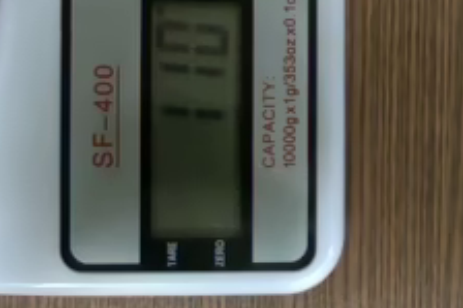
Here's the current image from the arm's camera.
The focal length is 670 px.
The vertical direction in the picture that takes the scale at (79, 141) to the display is up.
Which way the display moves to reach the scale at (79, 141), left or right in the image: left.
